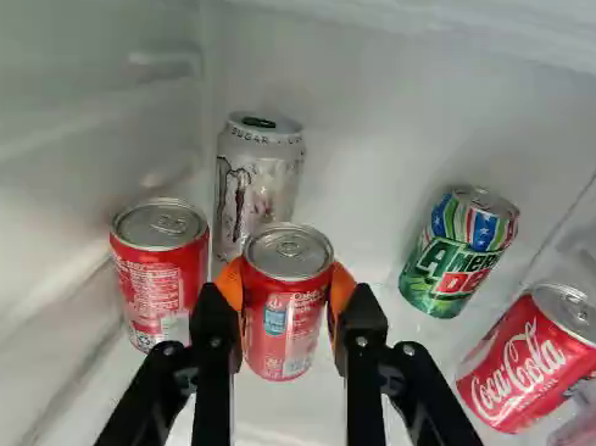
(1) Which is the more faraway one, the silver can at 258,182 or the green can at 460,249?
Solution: I think the green can.
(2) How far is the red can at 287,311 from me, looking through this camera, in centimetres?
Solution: 12.7 cm, roughly.
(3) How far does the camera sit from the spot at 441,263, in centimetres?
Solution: Depth: 26.3 cm.
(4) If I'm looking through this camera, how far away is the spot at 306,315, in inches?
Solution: 5.2 in or so.
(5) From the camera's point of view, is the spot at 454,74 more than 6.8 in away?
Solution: Yes
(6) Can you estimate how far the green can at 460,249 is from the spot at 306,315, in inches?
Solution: About 7.0 in, straight-line.
